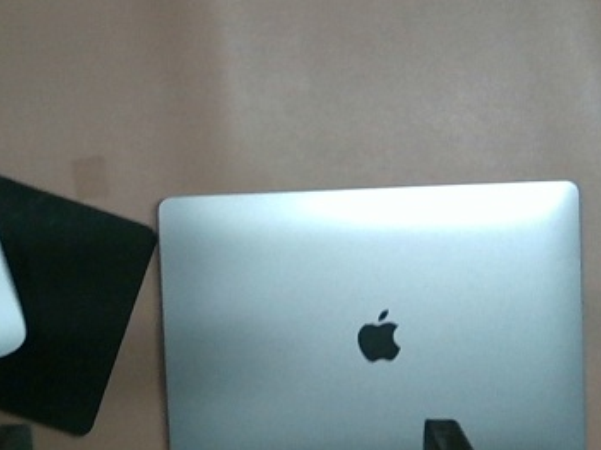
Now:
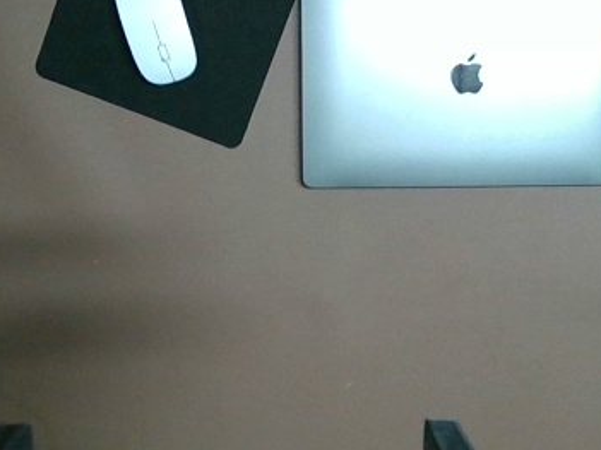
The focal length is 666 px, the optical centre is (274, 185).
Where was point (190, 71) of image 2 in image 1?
[17, 344]
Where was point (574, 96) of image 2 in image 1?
[517, 357]
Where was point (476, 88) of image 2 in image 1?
[392, 353]
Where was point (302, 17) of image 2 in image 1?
[162, 272]
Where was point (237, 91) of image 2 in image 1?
[82, 365]
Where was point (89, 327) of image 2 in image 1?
out of view
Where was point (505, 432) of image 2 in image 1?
out of view
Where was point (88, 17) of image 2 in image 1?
out of view
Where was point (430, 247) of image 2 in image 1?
out of view
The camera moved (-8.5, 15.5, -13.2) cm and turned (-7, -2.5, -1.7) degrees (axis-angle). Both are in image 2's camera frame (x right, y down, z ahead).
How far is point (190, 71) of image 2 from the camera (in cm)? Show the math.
Match in image 1: (17, 344)
Lens distortion: small
Corrected for the turn = (17, 344) rotated by (7, 2.5, 1.7) degrees = (51, 251)
Disparity in y = 251 - 71 = 180 px
Pixels from centre = 251 - 185 = 66 px
Depth = (focal length × move down - pixels from centre × move ahead) / disparity = (666 × 15.5 - 66 × (-13.2)) / 180 = (10323 - (-871.2)) / 180 = 11194.2 / 180 = 62.2 cm
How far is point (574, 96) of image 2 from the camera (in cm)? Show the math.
Match in image 1: (517, 357)
Lens distortion: small
Corrected for the turn = (517, 357) rotated by (7, 2.5, 1.7) degrees = (540, 282)
Disparity in y = 282 - 96 = 186 px
Pixels from centre = 282 - 185 = 97 px
Depth = (focal length × move down - pixels from centre × move ahead) / disparity = (666 × 15.5 - 97 × (-13.2)) / 186 = (10323 - (-1280.4)) / 186 = 11603.4 / 186 = 62.4 cm
